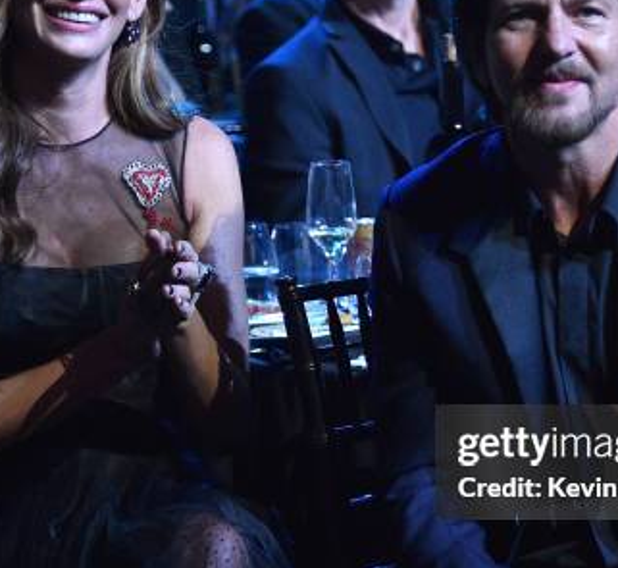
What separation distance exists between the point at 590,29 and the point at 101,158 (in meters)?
0.98

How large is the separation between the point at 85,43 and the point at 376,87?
1741 mm

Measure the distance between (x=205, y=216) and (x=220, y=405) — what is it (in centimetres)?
38

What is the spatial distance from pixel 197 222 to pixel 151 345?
1.54ft

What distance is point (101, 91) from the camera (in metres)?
3.49

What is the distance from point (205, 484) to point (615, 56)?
1.00 metres

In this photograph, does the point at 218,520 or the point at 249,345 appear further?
the point at 249,345

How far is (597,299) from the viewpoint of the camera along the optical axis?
290cm

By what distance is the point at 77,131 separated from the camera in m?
3.45

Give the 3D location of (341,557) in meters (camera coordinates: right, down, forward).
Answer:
(0.05, 0.45, 3.09)

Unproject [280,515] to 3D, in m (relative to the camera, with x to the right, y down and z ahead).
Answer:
(-0.06, 0.47, 3.84)

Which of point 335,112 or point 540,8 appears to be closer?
point 540,8

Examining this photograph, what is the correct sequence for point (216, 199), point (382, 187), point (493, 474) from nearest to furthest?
point (493, 474) < point (216, 199) < point (382, 187)

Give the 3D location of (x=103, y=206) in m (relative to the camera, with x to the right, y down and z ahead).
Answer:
(-0.37, -0.14, 3.37)

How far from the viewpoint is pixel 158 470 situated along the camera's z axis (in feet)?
10.6

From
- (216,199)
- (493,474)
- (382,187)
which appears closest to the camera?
(493,474)

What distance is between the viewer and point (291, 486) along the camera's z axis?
12.8 ft

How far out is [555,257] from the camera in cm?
292

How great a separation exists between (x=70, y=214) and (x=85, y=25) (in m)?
0.34

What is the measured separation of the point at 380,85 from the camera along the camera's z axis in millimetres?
5021

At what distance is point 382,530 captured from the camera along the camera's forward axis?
326 cm

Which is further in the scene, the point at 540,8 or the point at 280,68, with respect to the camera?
the point at 280,68

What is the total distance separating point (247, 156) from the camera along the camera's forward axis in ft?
16.4
